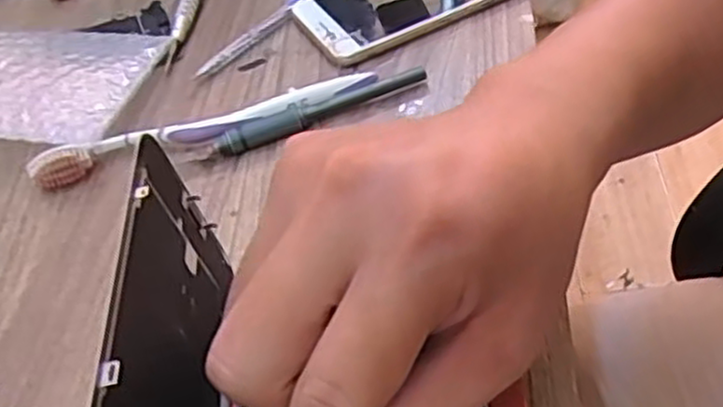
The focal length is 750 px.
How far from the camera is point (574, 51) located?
0.285 meters

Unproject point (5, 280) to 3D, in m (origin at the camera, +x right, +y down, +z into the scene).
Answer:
(-0.160, 0.035, 0.378)

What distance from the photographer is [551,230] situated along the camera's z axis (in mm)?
208

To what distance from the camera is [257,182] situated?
1.281 feet

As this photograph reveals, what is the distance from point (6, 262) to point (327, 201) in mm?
249

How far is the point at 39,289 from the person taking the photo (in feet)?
1.211

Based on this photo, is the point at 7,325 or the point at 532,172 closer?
the point at 532,172

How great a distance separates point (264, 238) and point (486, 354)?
0.224 ft

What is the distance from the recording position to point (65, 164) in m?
0.413

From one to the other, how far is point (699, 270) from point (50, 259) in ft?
1.321

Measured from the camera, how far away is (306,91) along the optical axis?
16.36 inches

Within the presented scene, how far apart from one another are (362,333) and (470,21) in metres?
0.318

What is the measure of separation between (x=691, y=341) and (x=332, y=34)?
0.957 ft

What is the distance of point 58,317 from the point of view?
0.354 m

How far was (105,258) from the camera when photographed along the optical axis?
1.231ft

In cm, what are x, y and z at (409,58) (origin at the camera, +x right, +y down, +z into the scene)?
(3.0, -8.7, 44.4)

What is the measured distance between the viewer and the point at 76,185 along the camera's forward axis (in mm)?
418

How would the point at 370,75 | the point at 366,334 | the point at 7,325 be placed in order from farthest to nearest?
the point at 370,75
the point at 7,325
the point at 366,334

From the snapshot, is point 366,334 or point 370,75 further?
point 370,75

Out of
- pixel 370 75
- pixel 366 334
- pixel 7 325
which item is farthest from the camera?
pixel 370 75

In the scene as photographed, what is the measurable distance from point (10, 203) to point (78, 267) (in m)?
0.071

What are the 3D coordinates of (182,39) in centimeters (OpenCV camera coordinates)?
(-10.9, -10.4, 49.4)
